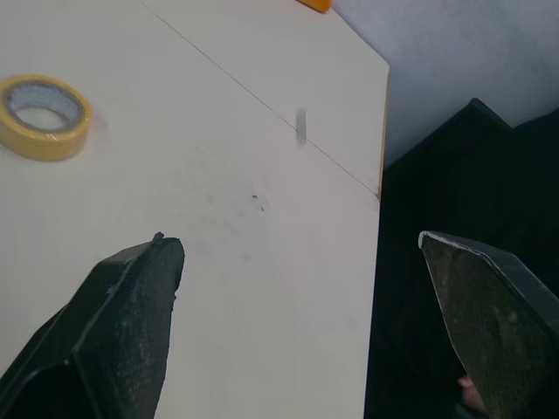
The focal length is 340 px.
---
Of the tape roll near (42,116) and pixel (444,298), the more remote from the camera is the tape roll near (42,116).
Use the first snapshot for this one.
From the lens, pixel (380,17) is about 62.2 cm away.
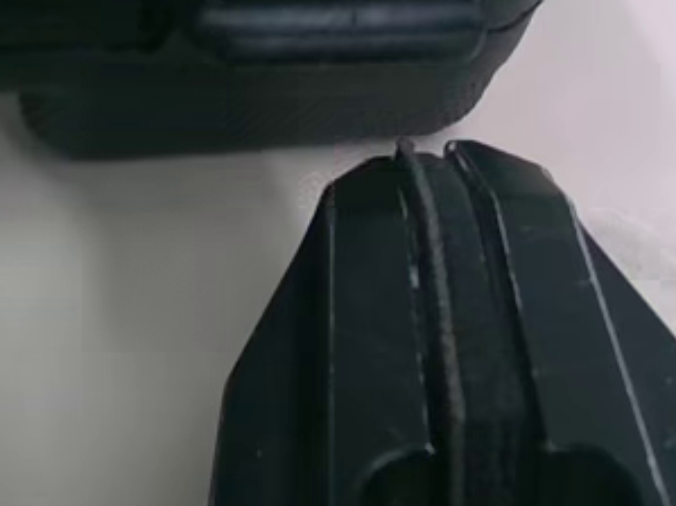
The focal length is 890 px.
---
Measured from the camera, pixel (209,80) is 10.1 cm away.
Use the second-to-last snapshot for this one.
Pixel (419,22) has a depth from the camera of 61.4 cm.
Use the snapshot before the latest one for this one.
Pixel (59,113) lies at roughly 21.0 cm from the camera.
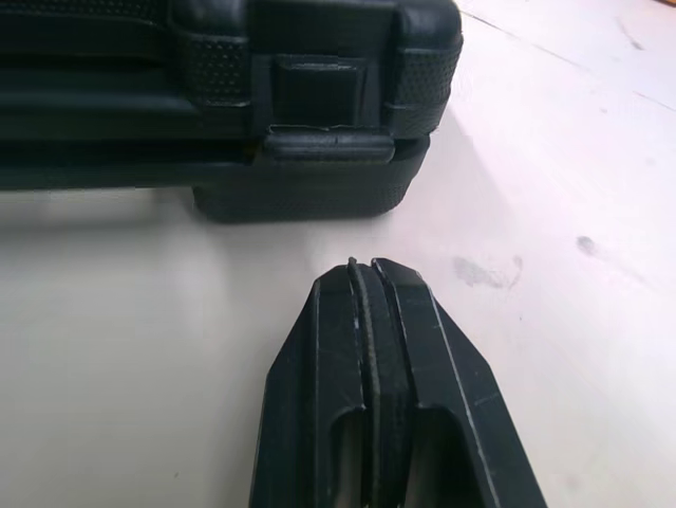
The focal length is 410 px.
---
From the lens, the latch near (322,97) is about 8.8 cm away.
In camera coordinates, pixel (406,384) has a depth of 6.0 cm.
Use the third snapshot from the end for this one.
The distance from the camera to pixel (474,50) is 62.6 cm.
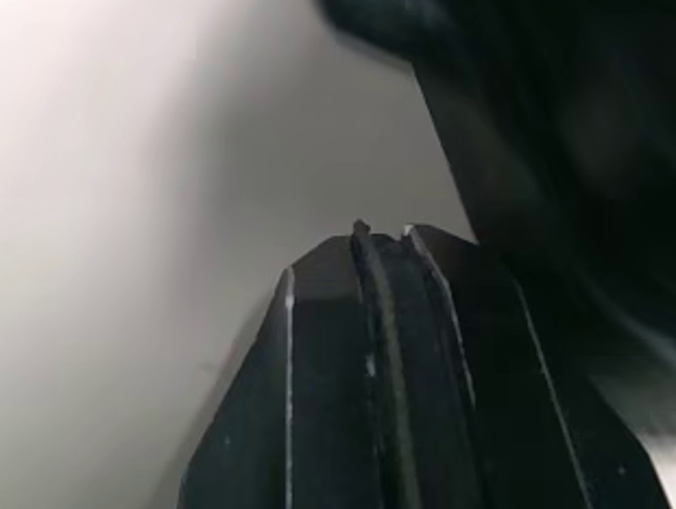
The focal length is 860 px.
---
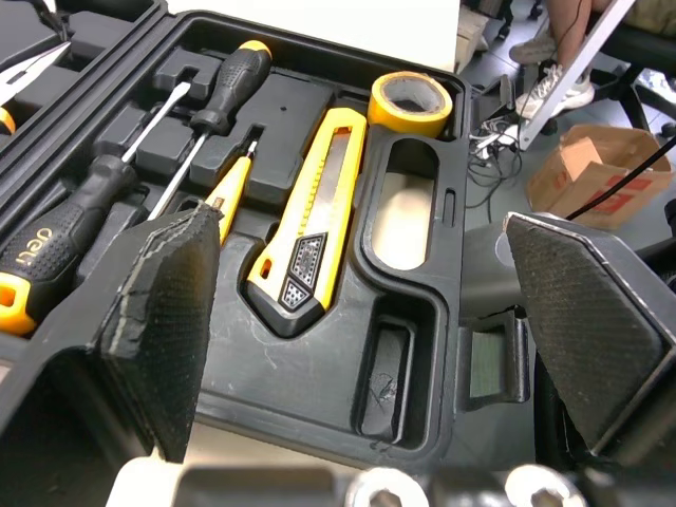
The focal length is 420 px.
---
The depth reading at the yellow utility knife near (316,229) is 19.1 cm.
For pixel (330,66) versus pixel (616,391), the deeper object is pixel (330,66).
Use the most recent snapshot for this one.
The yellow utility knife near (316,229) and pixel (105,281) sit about 13.3 cm from each other.
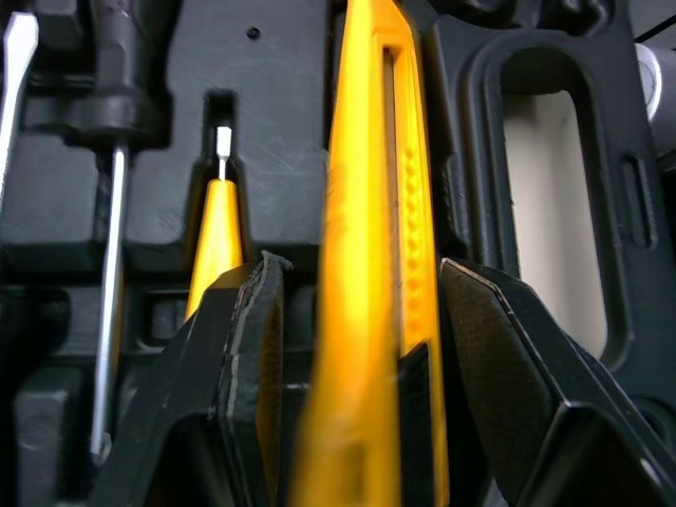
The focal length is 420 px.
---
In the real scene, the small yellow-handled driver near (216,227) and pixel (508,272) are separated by 7.1 cm, point to point.
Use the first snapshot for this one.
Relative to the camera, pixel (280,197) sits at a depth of 29.7 cm.
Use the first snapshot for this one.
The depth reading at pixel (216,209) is 25.0 cm.
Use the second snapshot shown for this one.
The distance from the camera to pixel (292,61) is 9.8 cm.
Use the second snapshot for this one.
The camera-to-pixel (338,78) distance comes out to 10.5 cm.
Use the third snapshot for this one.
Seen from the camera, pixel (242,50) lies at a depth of 7.7 cm.
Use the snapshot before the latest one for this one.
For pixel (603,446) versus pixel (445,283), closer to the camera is pixel (603,446).
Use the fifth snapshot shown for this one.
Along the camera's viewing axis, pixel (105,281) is 6.1 cm out.
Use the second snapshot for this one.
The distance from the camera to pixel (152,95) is 10.2 cm.
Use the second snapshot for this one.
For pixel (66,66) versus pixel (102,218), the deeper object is pixel (102,218).
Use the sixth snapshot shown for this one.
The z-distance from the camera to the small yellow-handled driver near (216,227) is 10.3 cm.
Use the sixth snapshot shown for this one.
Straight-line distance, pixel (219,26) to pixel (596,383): 11.5 cm.
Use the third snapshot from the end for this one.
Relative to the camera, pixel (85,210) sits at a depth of 10.4 cm.
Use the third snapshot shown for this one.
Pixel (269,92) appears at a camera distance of 8.5 cm.
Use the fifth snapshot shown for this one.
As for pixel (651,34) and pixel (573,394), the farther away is pixel (651,34).
